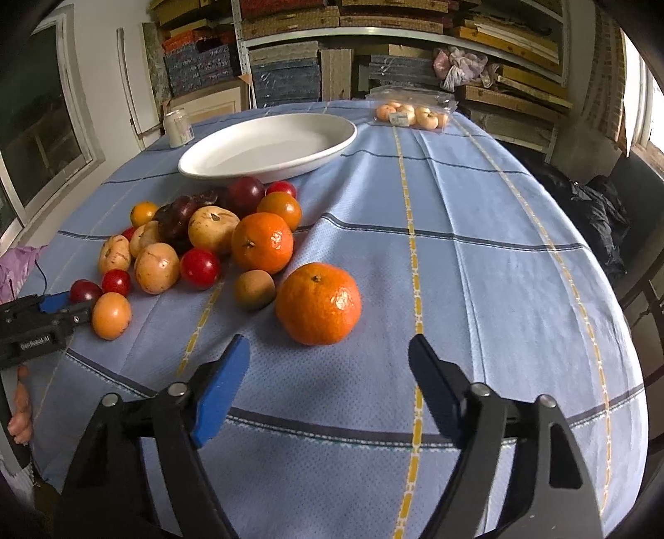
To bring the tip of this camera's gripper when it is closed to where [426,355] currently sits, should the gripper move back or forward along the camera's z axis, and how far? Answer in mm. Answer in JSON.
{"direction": "back", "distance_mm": 44}

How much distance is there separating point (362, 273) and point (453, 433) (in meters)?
0.14

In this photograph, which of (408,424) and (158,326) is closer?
(408,424)

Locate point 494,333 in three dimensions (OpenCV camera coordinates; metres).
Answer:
(0.114, 0.042, 0.145)

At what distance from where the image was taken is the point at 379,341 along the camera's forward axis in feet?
0.50

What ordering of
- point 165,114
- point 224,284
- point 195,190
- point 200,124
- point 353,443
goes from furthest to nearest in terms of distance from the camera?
point 165,114 → point 200,124 → point 195,190 → point 224,284 → point 353,443

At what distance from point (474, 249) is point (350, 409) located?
16.7cm

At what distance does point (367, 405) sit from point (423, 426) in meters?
0.03

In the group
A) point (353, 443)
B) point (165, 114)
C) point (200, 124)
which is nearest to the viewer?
point (353, 443)

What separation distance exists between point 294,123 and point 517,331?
0.45 m

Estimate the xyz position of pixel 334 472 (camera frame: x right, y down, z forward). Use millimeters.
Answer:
(3, 101, 100)

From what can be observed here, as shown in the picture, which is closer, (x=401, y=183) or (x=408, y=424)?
(x=408, y=424)

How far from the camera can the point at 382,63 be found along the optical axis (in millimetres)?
991

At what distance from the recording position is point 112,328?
146mm

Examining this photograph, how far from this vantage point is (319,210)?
0.814 ft

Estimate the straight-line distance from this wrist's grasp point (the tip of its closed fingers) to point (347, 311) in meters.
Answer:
0.02

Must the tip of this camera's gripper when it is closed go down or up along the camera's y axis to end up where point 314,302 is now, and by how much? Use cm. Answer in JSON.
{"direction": "up", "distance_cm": 2.1}

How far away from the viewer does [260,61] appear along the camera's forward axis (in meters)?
1.05

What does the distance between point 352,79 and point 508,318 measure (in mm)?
1501

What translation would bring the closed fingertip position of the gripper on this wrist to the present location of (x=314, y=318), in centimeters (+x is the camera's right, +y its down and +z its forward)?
(-0.8, -1.3, 0.0)

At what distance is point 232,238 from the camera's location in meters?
0.18

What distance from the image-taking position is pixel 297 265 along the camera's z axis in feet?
0.62

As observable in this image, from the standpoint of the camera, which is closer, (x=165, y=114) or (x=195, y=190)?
(x=195, y=190)

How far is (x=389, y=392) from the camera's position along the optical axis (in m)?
0.13

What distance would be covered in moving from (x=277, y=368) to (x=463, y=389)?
0.352 ft

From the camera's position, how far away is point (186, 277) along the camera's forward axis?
0.569 ft

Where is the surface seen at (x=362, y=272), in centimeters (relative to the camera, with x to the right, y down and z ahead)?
(2.5, 0.0, 18.9)
